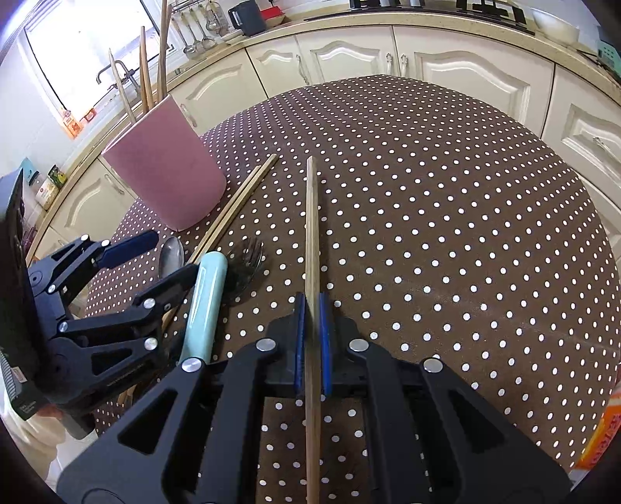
> For this image, is the spot at x=257, y=261 less than 32 cm away from the camera?
Yes.
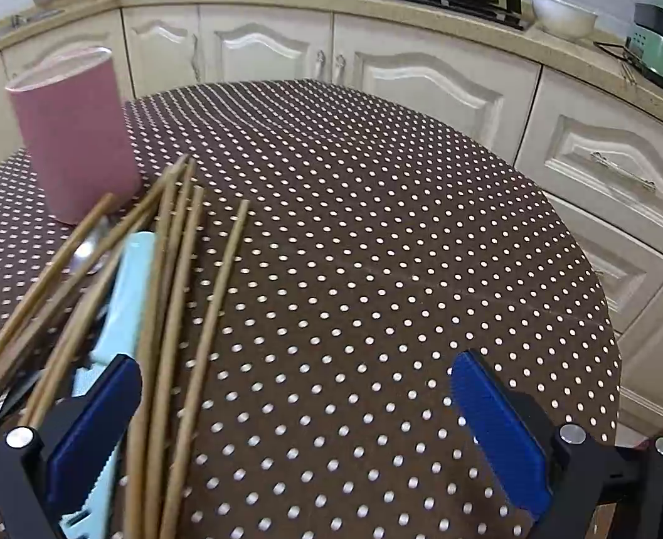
> For this image, is the spot at x=463, y=379 less than 6 cm away from the camera?
No.
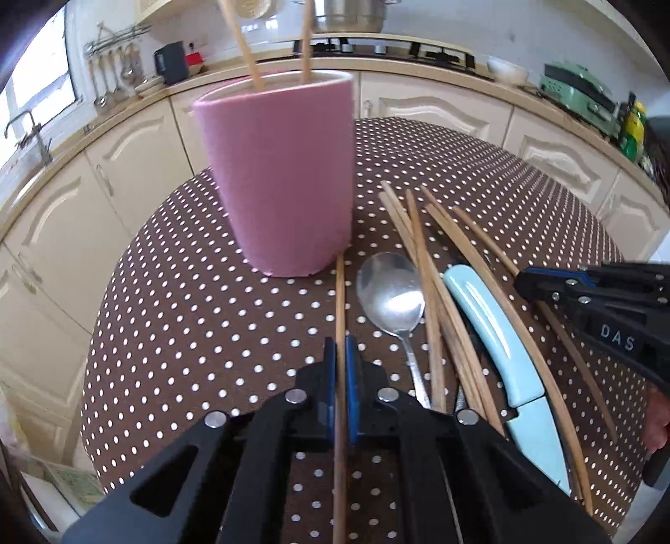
> For this image, is the spot at x=335, y=489 less than 6 cm away from the camera?
No.
